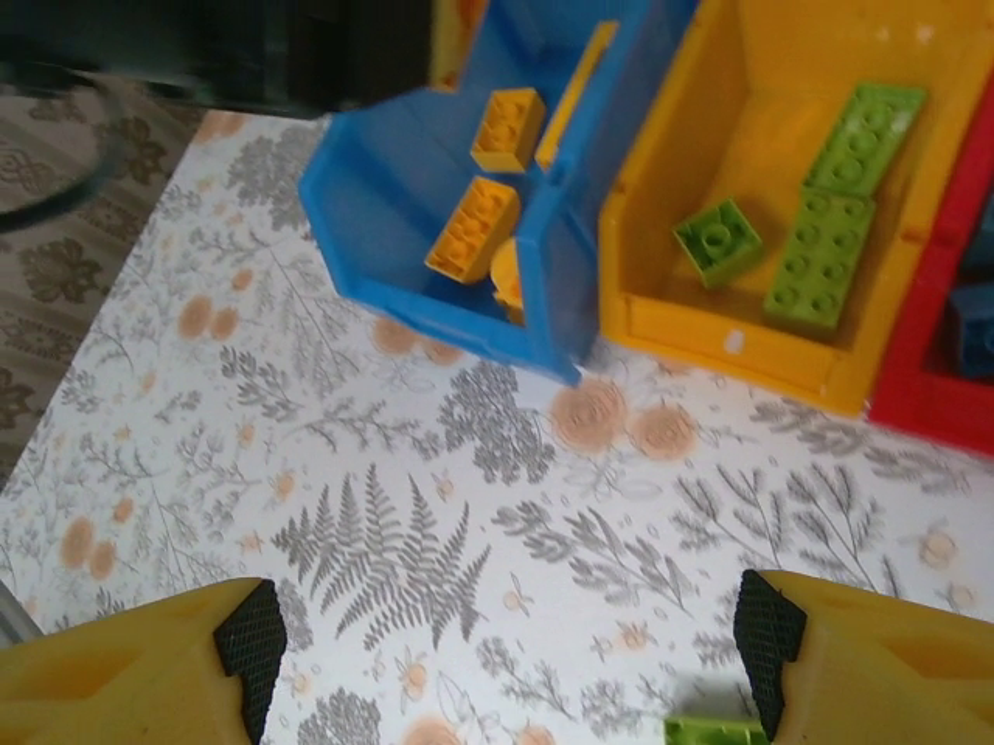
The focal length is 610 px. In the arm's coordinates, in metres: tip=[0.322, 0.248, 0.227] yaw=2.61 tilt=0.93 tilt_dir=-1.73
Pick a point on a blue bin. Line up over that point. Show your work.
Blue bin: at (392, 169)
Going straight down, the gripper lands at: (714, 615)
Error right in the picture ≈ -0.131 m
Error up in the picture ≈ 0.241 m
Picture right, in the arm's axes = (cos(yaw), sin(yaw)) = (cos(2.61), sin(2.61)) = (-0.862, 0.507)
Picture up, in the arm's axes = (-sin(yaw), cos(yaw)) = (-0.507, -0.862)
Move = error right × picture right + error up × picture up = -0.131 × (-0.862, 0.507) + 0.241 × (-0.507, -0.862) = (-0.009, -0.274) m
Target = tip + move = (0.322, 0.248) + (-0.009, -0.274) = (0.313, -0.026) m
Length of the move = √((-0.009)² + (-0.274)²) = 0.274 m
Lined up already (within 0.02 m)? 0.274 ≥ 0.02, so no
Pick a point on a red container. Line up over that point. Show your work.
Red container: at (920, 399)
Going straight down, the gripper lands at: (714, 615)
Error right in the picture ≈ 0.091 m
Error up in the picture ≈ 0.072 m
Picture right, in the arm's axes = (cos(yaw), sin(yaw)) = (cos(2.61), sin(2.61)) = (-0.862, 0.507)
Picture up, in the arm's axes = (-sin(yaw), cos(yaw)) = (-0.507, -0.862)
Move = error right × picture right + error up × picture up = 0.091 × (-0.862, 0.507) + 0.072 × (-0.507, -0.862) = (-0.115, -0.016) m
Target = tip + move = (0.322, 0.248) + (-0.115, -0.016) = (0.207, 0.232) m
Length of the move = √((-0.115)² + (-0.016)²) = 0.116 m
Lined up already (within 0.02 m)? 0.116 ≥ 0.02, so no
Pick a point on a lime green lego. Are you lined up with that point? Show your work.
Lime green lego: at (719, 239)
Going straight down, the gripper lands at: (714, 615)
Error right in the picture ≈ 0.032 m
Error up in the picture ≈ 0.174 m
Picture right, in the arm's axes = (cos(yaw), sin(yaw)) = (cos(2.61), sin(2.61)) = (-0.862, 0.507)
Picture up, in the arm's axes = (-sin(yaw), cos(yaw)) = (-0.507, -0.862)
Move = error right × picture right + error up × picture up = 0.032 × (-0.862, 0.507) + 0.174 × (-0.507, -0.862) = (-0.116, -0.134) m
Target = tip + move = (0.322, 0.248) + (-0.116, -0.134) = (0.206, 0.114) m
Length of the move = √((-0.116)² + (-0.134)²) = 0.177 m
Lined up (within 0.02 m)? 0.177 ≥ 0.02, so no
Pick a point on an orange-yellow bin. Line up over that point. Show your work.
Orange-yellow bin: at (768, 70)
Going straight down, the gripper lands at: (714, 615)
Error right in the picture ≈ 0.072 m
Error up in the picture ≈ 0.265 m
Picture right, in the arm's axes = (cos(yaw), sin(yaw)) = (cos(2.61), sin(2.61)) = (-0.862, 0.507)
Picture up, in the arm's axes = (-sin(yaw), cos(yaw)) = (-0.507, -0.862)
Move = error right × picture right + error up × picture up = 0.072 × (-0.862, 0.507) + 0.265 × (-0.507, -0.862) = (-0.196, -0.192) m
Target = tip + move = (0.322, 0.248) + (-0.196, -0.192) = (0.126, 0.056) m
Length of the move = √((-0.196)² + (-0.192)²) = 0.274 m
Lined up already (within 0.02 m)? 0.274 ≥ 0.02, so no
